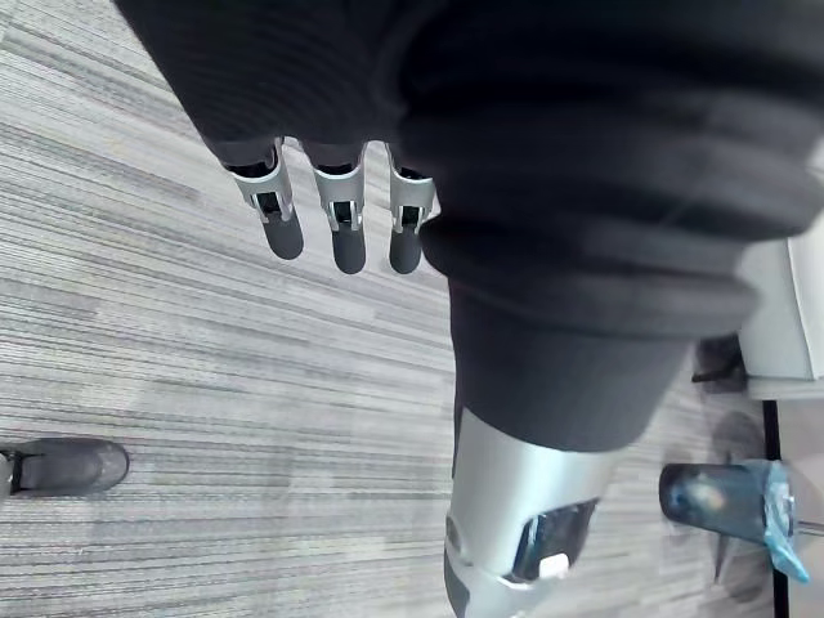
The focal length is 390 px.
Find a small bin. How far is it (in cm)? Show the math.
Location: (726, 500)
Endpoints: (730, 536), (766, 460)
Apparent size = sqrt((766 - 730)^2 + (536 - 460)^2) = 84 px
Actual size ≈ 23.7 cm
Depth = focal length * actual size / apparent size = 390 * 23.7 / 84 = 110.0 cm
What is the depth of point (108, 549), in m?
0.455
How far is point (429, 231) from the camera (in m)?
0.065
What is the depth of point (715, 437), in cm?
136.0
